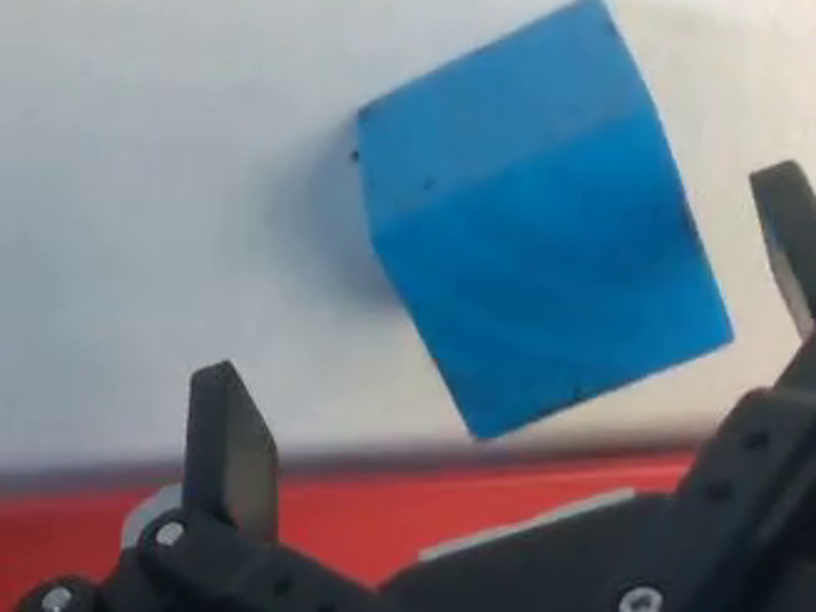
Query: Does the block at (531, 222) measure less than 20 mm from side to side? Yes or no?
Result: No
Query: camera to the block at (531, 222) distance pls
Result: Roughly 250 mm
